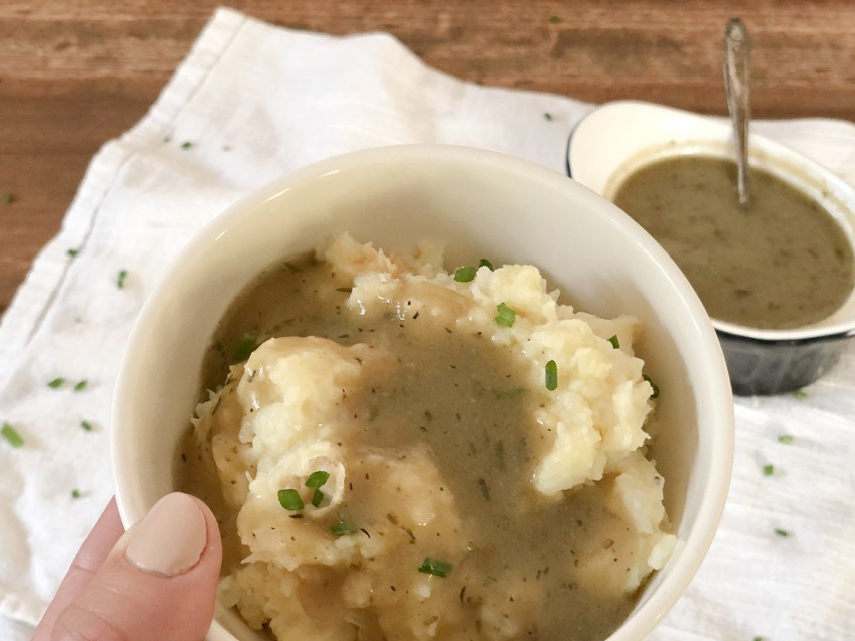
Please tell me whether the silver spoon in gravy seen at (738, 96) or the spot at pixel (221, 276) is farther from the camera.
silver spoon in gravy seen at (738, 96)
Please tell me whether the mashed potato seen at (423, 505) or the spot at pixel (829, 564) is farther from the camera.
spot at pixel (829, 564)
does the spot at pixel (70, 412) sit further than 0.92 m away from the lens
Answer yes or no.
No
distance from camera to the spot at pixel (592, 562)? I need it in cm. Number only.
25.0
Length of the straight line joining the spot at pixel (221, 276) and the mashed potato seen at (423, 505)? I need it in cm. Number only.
6.9
